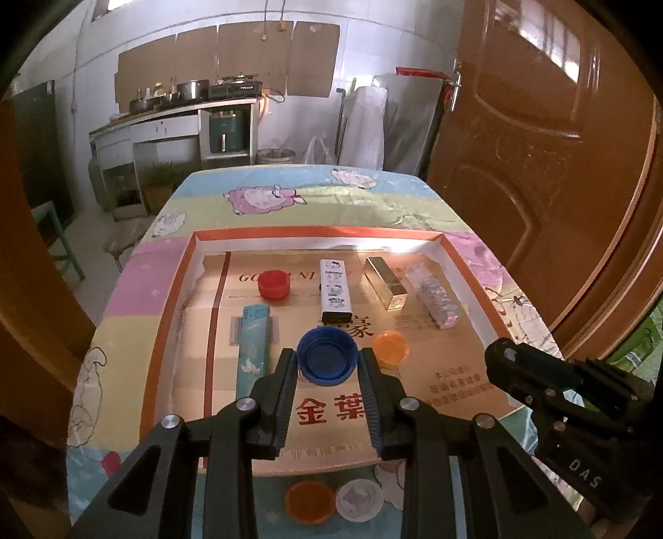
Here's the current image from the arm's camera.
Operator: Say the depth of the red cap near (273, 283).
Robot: 0.224 m
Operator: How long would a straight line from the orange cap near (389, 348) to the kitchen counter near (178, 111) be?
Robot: 1.610 m
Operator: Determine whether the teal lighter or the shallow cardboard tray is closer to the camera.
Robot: The teal lighter
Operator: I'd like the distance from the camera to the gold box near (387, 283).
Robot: 0.233 m
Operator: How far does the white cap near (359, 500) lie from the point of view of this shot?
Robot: 0.119 m
